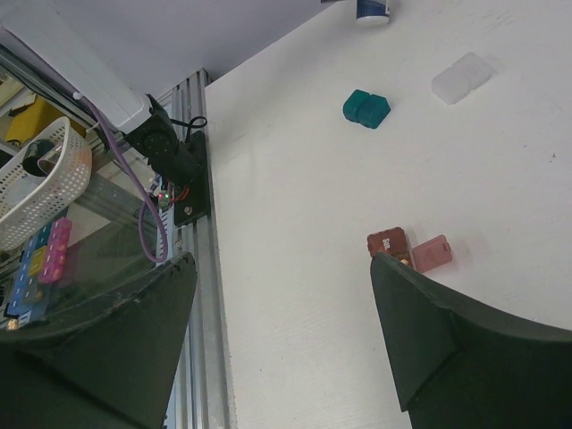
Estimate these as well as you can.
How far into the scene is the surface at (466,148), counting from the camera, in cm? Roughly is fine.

39 cm

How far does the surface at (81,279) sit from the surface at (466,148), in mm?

678 mm

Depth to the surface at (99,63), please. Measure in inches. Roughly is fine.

17 in

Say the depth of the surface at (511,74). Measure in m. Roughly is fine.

0.41 m

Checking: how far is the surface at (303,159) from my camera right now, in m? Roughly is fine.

0.51 m

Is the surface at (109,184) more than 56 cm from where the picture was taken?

yes

